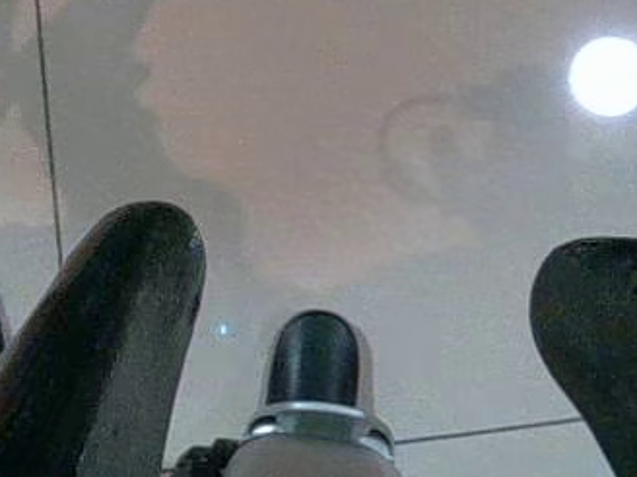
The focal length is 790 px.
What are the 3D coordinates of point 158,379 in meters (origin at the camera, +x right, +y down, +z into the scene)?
(-0.017, 0.015, 0.085)

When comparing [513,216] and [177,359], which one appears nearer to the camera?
[177,359]

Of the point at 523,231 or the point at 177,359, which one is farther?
the point at 523,231

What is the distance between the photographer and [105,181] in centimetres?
63.2

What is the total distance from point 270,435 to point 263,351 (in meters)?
0.344

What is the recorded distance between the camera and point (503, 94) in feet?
2.088

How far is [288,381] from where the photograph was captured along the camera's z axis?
62.1 cm

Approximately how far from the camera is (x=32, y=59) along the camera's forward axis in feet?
2.030

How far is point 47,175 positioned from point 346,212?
24.1 centimetres

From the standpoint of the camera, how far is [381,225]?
2.098ft

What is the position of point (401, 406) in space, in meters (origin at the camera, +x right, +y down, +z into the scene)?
(0.066, 0.135, 0.638)

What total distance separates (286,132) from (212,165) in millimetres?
65

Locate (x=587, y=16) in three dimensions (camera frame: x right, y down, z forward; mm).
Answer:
(217, -180, 631)

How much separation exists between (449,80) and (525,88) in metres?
0.061

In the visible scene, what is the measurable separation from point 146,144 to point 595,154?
1.188 ft

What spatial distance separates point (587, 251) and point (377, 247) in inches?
21.56

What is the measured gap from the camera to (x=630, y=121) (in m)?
0.639

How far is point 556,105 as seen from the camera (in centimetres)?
63.1

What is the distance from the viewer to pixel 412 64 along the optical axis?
2.082 feet

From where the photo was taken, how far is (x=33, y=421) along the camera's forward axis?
6.1 cm

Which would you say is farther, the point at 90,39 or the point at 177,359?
the point at 90,39
